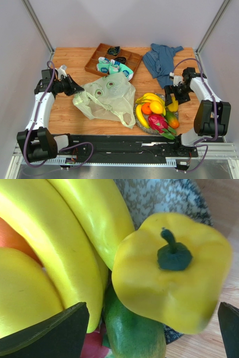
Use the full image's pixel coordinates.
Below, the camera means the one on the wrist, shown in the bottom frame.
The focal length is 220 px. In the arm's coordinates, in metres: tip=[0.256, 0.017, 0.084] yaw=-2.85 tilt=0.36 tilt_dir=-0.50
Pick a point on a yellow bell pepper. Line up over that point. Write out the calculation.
Yellow bell pepper: pixel (172, 273)
Spot straight below the gripper: (173, 253)
Error right in the picture ≈ 0.014 m
Error up in the picture ≈ 0.035 m (measured parallel to the ground, though from here the point appears below the landing spot)
Picture right, in the arm's axes = (cos(yaw), sin(yaw)) = (cos(-2.85), sin(-2.85)) = (-0.958, -0.287)
Picture up, in the arm's axes = (-sin(yaw), cos(yaw)) = (0.287, -0.958)
Move = error right * picture right + error up * picture up = 0.014 * (-0.958, -0.287) + 0.035 * (0.287, -0.958) = (-0.003, -0.038) m
New position = tip + move = (0.256, 0.017) + (-0.003, -0.038) = (0.253, -0.021) m
Length of the move = sqrt((-0.003)^2 + (-0.038)^2) = 0.038 m
Lined up before the move (within 0.02 m)? 0.038 >= 0.02, so no
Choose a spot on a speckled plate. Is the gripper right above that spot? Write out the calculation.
Speckled plate: pixel (163, 188)
Spot straight below the gripper: (173, 253)
Error right in the picture ≈ -0.007 m
Error up in the picture ≈ 0.061 m
Picture right, in the arm's axes = (cos(yaw), sin(yaw)) = (cos(-2.85), sin(-2.85)) = (-0.958, -0.287)
Picture up, in the arm's axes = (-sin(yaw), cos(yaw)) = (0.287, -0.958)
Move = error right * picture right + error up * picture up = -0.007 * (-0.958, -0.287) + 0.061 * (0.287, -0.958) = (0.024, -0.056) m
New position = tip + move = (0.256, 0.017) + (0.024, -0.056) = (0.280, -0.039) m
Length of the move = sqrt(0.024^2 + (-0.056)^2) = 0.061 m
Lined up (within 0.02 m)? 0.061 >= 0.02, so no
